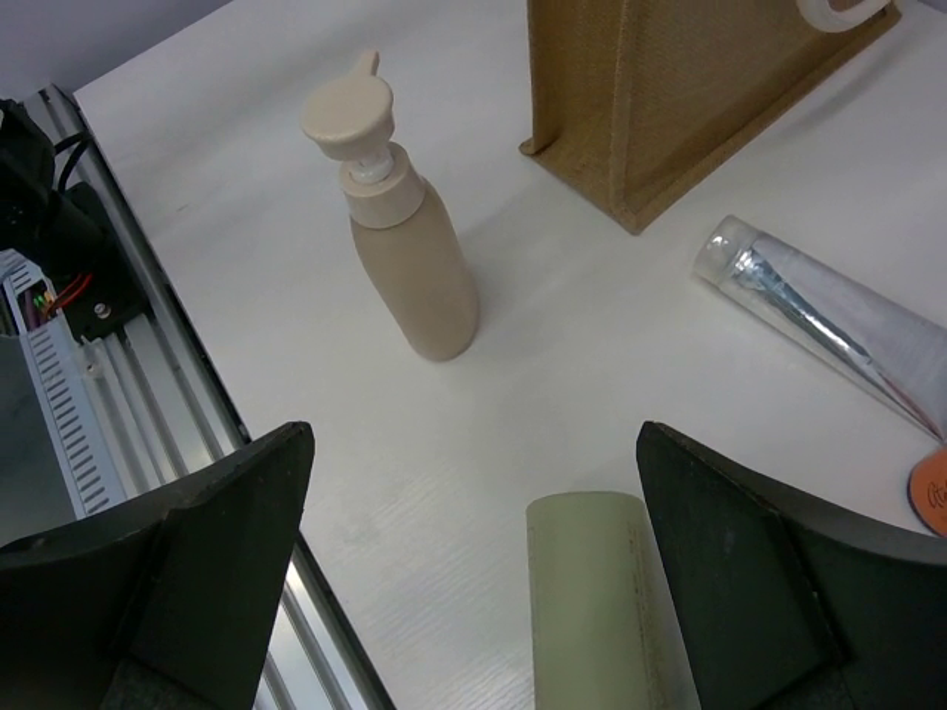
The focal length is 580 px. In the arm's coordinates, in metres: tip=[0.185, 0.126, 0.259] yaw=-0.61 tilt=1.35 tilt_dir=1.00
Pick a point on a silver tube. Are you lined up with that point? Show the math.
Silver tube: at (879, 343)
Going straight down, the gripper lands at: (531, 558)
Error right in the picture ≈ 0.232 m
Error up in the picture ≈ 0.131 m
Picture right, in the arm's axes = (cos(yaw), sin(yaw)) = (cos(-0.61), sin(-0.61)) = (0.820, -0.573)
Picture up, in the arm's axes = (-sin(yaw), cos(yaw)) = (0.573, 0.820)
Move = error right × picture right + error up × picture up = 0.232 × (0.820, -0.573) + 0.131 × (0.573, 0.820) = (0.265, -0.026) m
Goal = tip + move = (0.185, 0.126) + (0.265, -0.026) = (0.450, 0.100) m
Length of the move = √(0.265² + (-0.026)²) = 0.266 m
Lined up (within 0.02 m)? 0.266 ≥ 0.02, so no
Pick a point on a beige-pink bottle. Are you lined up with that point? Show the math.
Beige-pink bottle: at (403, 230)
Going straight down, the gripper lands at: (531, 558)
Error right in the picture ≈ -0.060 m
Error up in the picture ≈ 0.169 m
Picture right, in the arm's axes = (cos(yaw), sin(yaw)) = (cos(-0.61), sin(-0.61)) = (0.820, -0.573)
Picture up, in the arm's axes = (-sin(yaw), cos(yaw)) = (0.573, 0.820)
Move = error right × picture right + error up × picture up = -0.060 × (0.820, -0.573) + 0.169 × (0.573, 0.820) = (0.048, 0.173) m
Goal = tip + move = (0.185, 0.126) + (0.048, 0.173) = (0.233, 0.299) m
Length of the move = √(0.048² + 0.173²) = 0.180 m
Lined up (within 0.02 m)? 0.180 ≥ 0.02, so no
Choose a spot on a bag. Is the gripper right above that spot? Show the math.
Bag: at (653, 89)
Going straight down, the gripper lands at: (531, 558)
Error right in the picture ≈ 0.096 m
Error up in the picture ≈ 0.270 m
Picture right, in the arm's axes = (cos(yaw), sin(yaw)) = (cos(-0.61), sin(-0.61)) = (0.820, -0.573)
Picture up, in the arm's axes = (-sin(yaw), cos(yaw)) = (0.573, 0.820)
Move = error right × picture right + error up × picture up = 0.096 × (0.820, -0.573) + 0.270 × (0.573, 0.820) = (0.233, 0.166) m
Goal = tip + move = (0.185, 0.126) + (0.233, 0.166) = (0.418, 0.292) m
Length of the move = √(0.233² + 0.166²) = 0.286 m
Lined up (within 0.02 m)? 0.286 ≥ 0.02, so no
